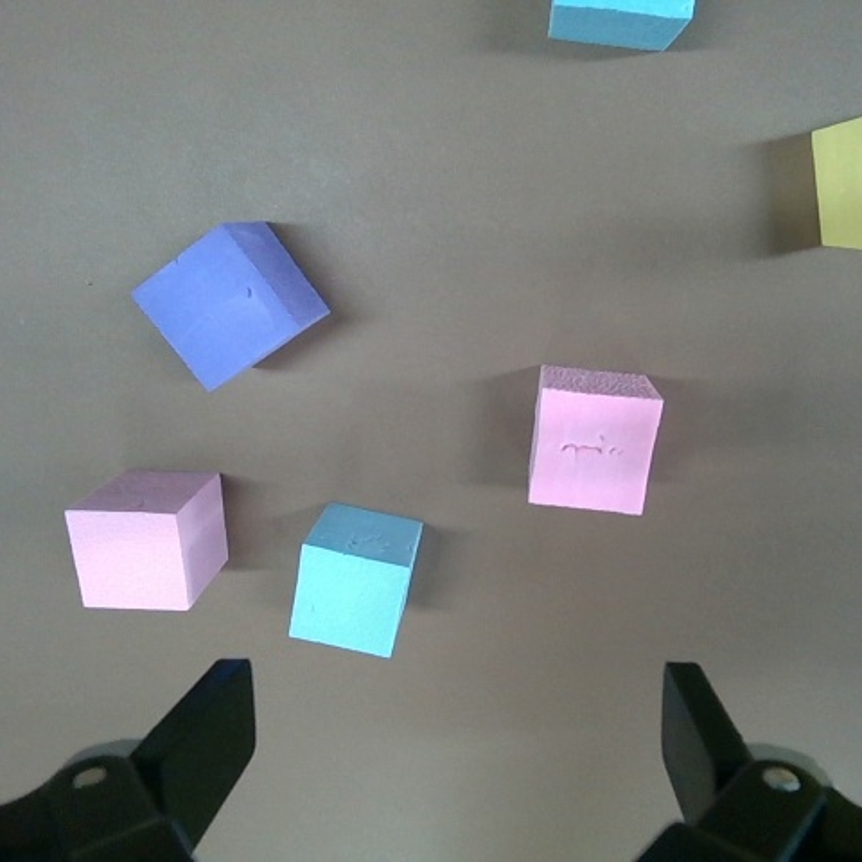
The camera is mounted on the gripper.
hand left of the small pink matte foam cube seen at (146,534)? Answer: No
Holding the camera still, in which sideways direction must the pink block seen at (597,417) be moved to be centred in the image? Answer: left
To place the small pink matte foam cube seen at (146,534) at the purple block seen at (234,297), would a person move it down or up in the picture? Answer: up
Going sideways, which direction moves the gripper toward the purple block seen at (234,297): right or left? Answer: left
